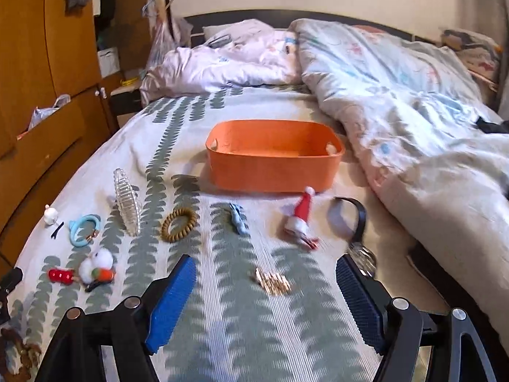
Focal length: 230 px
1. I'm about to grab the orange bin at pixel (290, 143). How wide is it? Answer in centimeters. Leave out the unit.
18.3
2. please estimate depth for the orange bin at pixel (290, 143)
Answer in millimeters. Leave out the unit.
425
